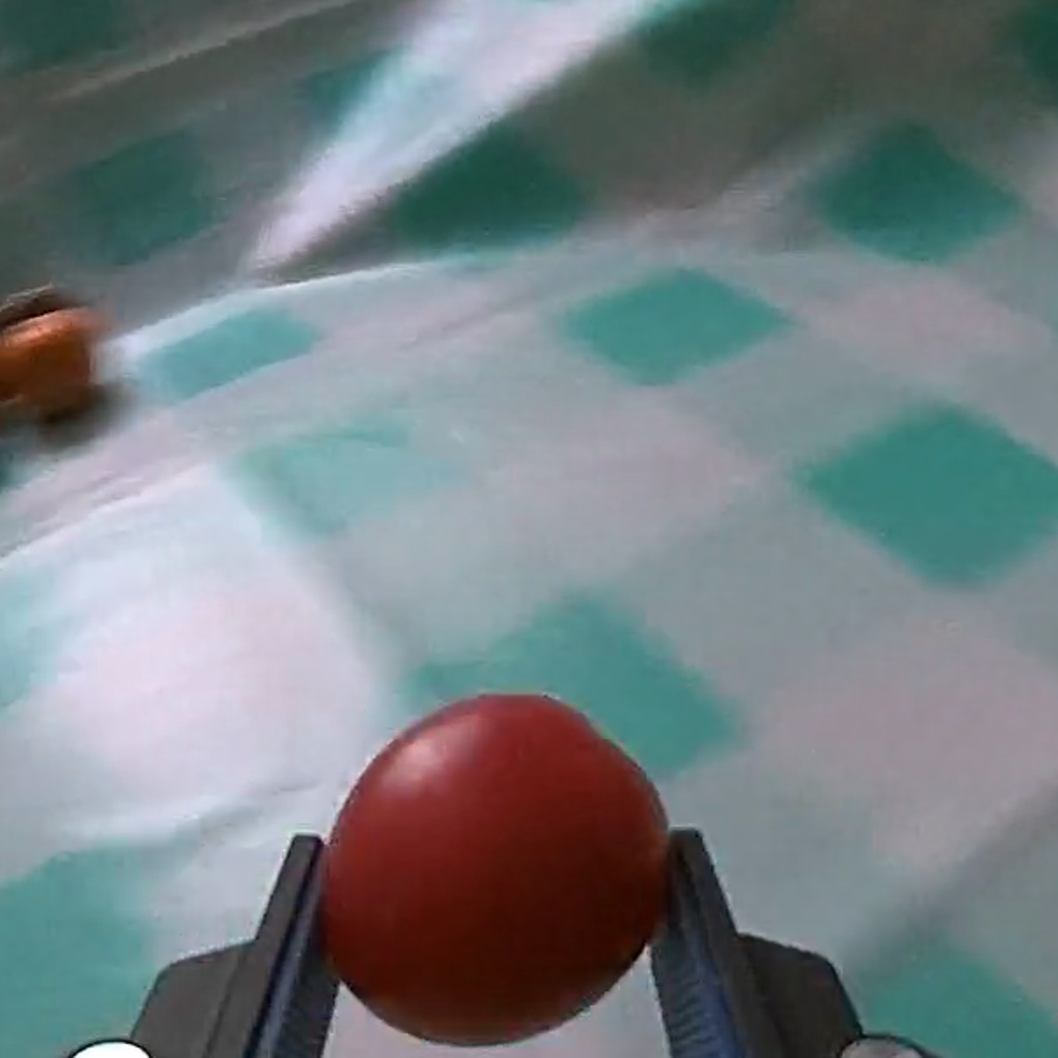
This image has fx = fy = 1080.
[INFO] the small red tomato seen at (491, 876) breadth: 33 mm
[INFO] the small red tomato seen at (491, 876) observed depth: 100 mm
